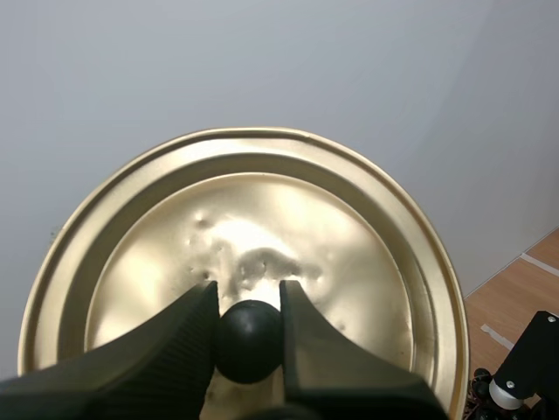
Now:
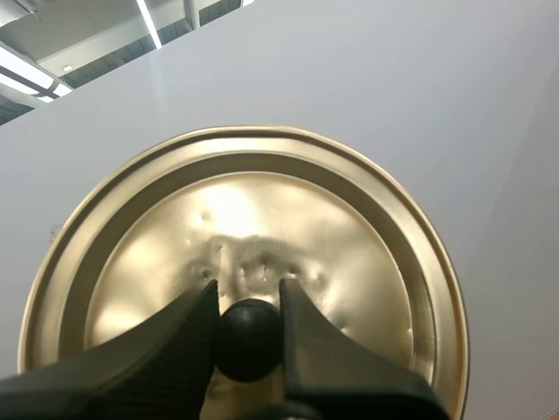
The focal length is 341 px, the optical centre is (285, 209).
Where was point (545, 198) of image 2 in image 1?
[501, 83]
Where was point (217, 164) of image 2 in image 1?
moved
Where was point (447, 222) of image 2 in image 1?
[398, 107]
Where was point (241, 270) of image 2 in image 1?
moved
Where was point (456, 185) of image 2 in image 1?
[412, 60]
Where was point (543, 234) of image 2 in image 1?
[492, 125]
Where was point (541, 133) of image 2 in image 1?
[513, 0]
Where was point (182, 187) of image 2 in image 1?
moved
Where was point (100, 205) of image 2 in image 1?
moved
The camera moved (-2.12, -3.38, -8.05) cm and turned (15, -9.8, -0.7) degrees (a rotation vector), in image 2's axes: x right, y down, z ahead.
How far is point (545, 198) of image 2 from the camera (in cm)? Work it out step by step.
Same point in image 1: (501, 83)
Lens distortion: small
With the camera's turn undone = (501, 83) rotated by (-15, 9.8, 0.7) degrees = (577, 171)
Parallax in x = 577 - 545 = 32 px
Pixels from centre = 577 - 285 = 292 px
Depth = (focal length * move right - pixels from centre * move ahead) / parallax = (341 * (-2.12) - 292 * (-8.05)) / 32 = (-722.92 - (-2350.6)) / 32 = 1627.68 / 32 = 50.9 cm
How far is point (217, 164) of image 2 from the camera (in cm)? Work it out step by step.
Same point in image 1: it moved, so can't triangulate
Depth by eye ≈ 15.5 cm
